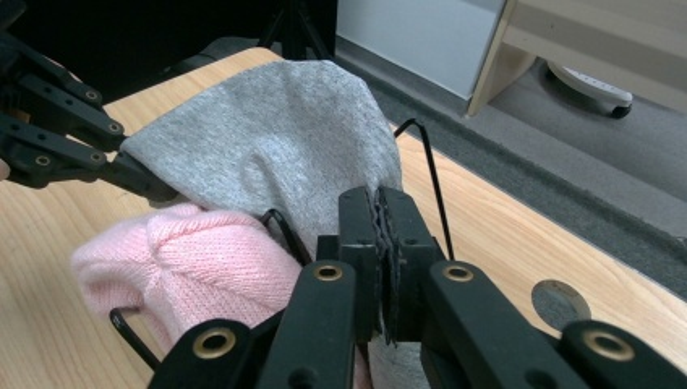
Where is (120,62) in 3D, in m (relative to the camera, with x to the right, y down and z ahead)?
(-0.800, -0.481, 1.260)

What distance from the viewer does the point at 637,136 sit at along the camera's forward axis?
136.9cm

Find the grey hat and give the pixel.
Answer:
(276, 146)

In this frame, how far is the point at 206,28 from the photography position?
1.43 m

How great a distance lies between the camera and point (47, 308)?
11.32 inches

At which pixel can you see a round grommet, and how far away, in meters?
(559,305), 0.307 meters

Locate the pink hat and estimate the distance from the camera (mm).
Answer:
(203, 250), 111 mm

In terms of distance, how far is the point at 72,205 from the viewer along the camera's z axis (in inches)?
14.04

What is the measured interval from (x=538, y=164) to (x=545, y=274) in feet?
3.56

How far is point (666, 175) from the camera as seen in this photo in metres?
1.23

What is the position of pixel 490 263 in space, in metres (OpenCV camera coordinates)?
(0.139, 0.064, 0.330)

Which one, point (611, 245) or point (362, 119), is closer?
point (362, 119)

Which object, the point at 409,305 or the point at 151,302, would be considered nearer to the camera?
the point at 409,305

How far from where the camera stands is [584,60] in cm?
107.0

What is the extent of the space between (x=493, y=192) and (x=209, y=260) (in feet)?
1.15

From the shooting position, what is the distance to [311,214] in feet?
0.47

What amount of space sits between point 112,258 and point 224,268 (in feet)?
0.13

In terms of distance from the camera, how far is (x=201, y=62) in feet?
4.85

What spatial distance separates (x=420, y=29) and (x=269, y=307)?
1.48m

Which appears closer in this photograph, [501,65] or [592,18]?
[592,18]
